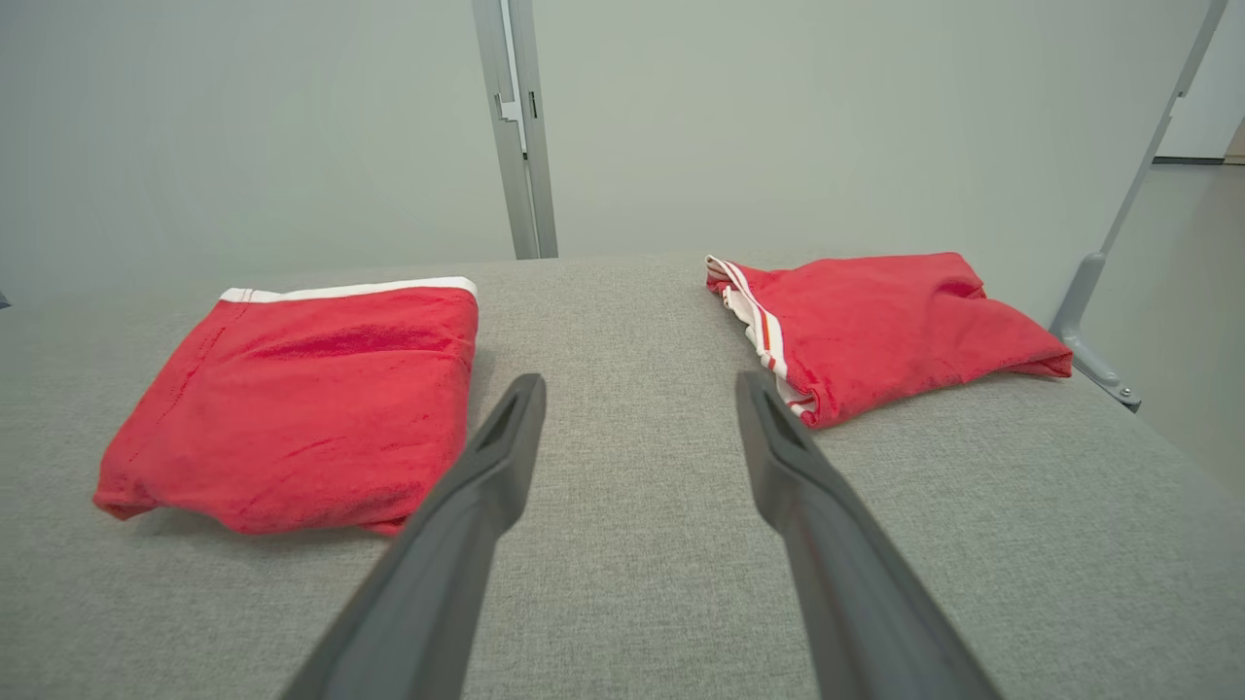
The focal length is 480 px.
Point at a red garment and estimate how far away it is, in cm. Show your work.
Position in the image: (296, 426)
Opposite edges: (138, 403), (466, 406)
Apparent size = sqrt((466 - 138)**2 + (406 - 403)**2) = 328 px
Actual size ~ 16.4 cm
Distance = focal length * actual size / apparent size = 480 * 16.4 / 328 = 24.0 cm
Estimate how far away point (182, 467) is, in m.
0.206
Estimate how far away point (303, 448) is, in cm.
21.3
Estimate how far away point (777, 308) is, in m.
0.323
